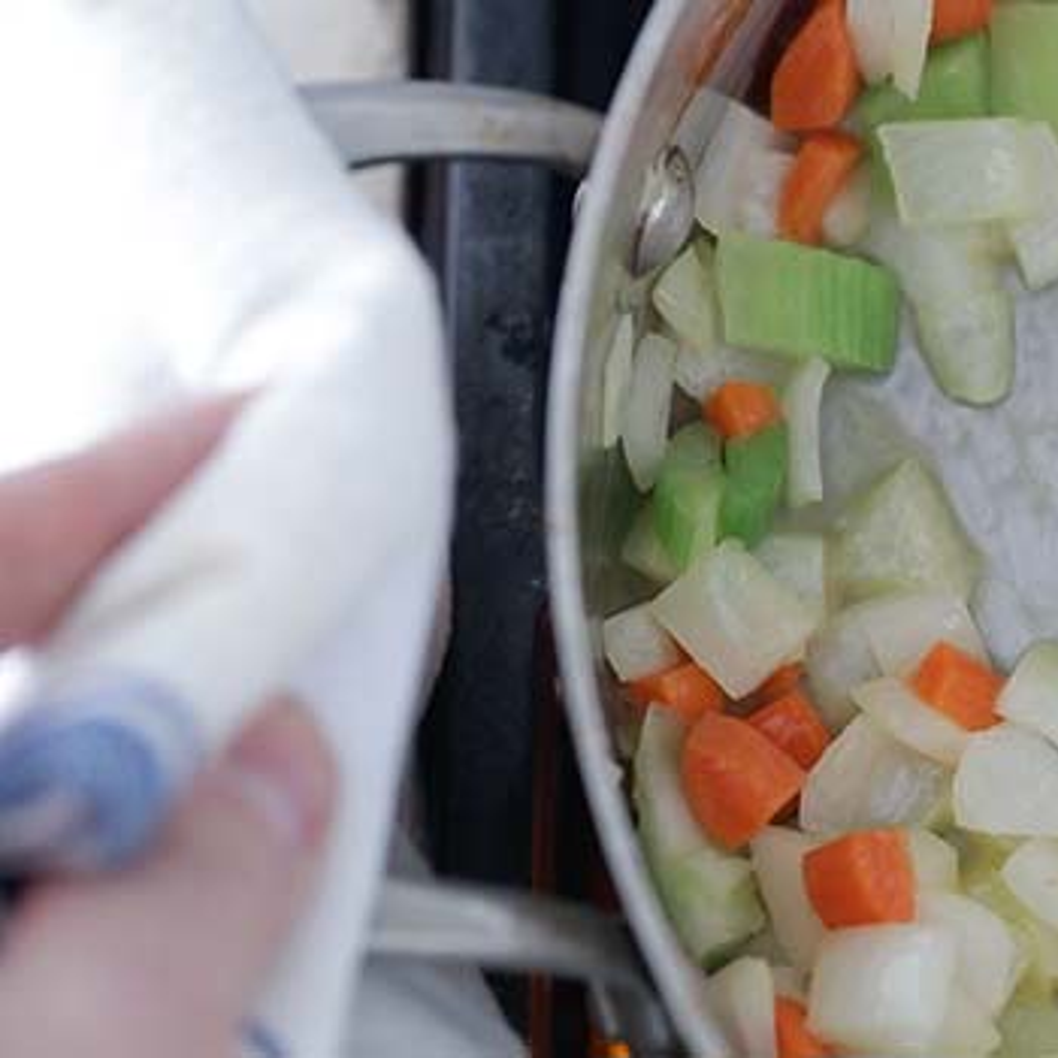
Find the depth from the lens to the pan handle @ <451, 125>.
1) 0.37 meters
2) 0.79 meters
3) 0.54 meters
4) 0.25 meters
1

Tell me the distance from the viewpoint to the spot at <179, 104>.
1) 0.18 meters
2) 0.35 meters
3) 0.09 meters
2

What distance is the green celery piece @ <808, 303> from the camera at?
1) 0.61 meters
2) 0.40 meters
2

